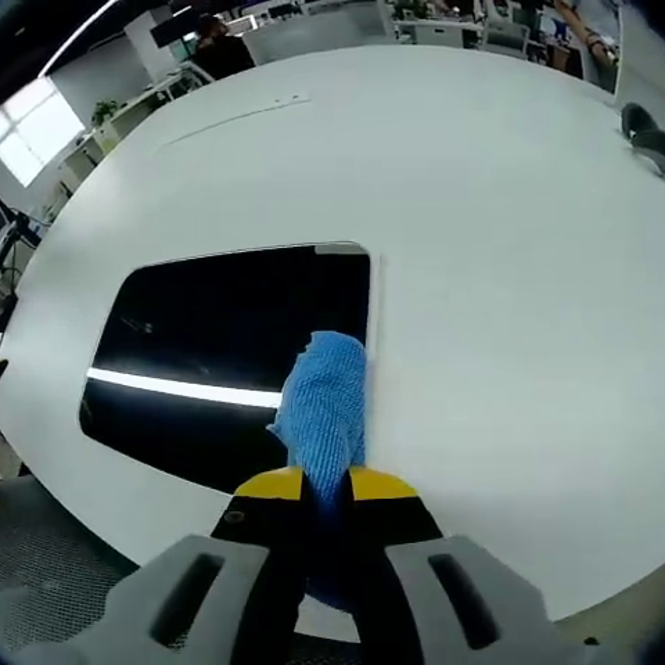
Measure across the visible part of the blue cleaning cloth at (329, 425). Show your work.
Actual size ≈ 3.6 cm
Opposite edges: (273, 425), (363, 425)
Size in pixels = 363 - 273 = 90 px
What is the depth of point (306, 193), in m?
0.219
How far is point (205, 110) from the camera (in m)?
0.450
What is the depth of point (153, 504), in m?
0.141
